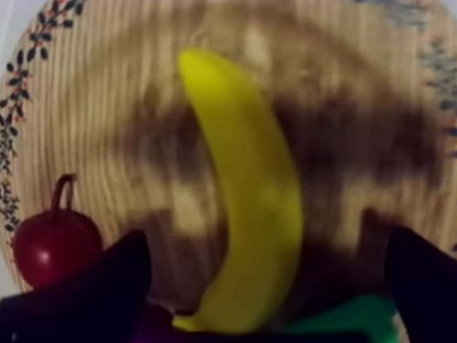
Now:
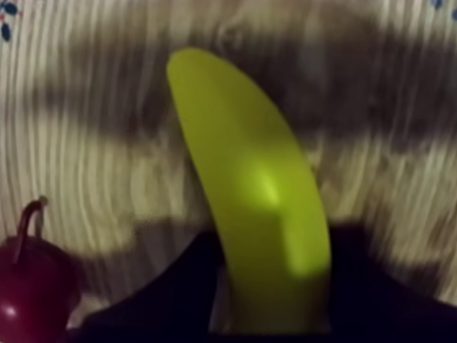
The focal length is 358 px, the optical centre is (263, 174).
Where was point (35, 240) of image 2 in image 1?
[66, 209]
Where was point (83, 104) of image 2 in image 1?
[102, 99]
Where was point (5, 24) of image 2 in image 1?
[43, 48]
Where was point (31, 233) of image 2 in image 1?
[64, 205]
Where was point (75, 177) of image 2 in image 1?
[97, 154]
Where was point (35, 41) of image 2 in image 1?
[66, 58]
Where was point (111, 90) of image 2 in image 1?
[121, 87]
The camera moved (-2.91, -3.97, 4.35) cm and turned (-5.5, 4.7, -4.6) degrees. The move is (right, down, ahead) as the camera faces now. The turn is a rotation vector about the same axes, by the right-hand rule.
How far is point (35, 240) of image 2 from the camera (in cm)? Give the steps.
Match in image 1: (66, 209)
Lens distortion: too large to triangulate
Depth by eye: about 14.8 cm
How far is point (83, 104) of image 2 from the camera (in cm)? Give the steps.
Match in image 1: (102, 99)
Lens distortion: too large to triangulate
Depth by eye: about 13.0 cm
